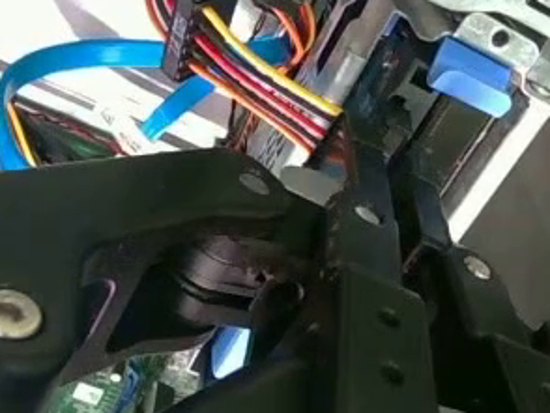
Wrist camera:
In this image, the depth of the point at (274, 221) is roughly 116 mm.
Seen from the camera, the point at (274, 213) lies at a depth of 116 mm.
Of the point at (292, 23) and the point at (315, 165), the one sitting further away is the point at (292, 23).
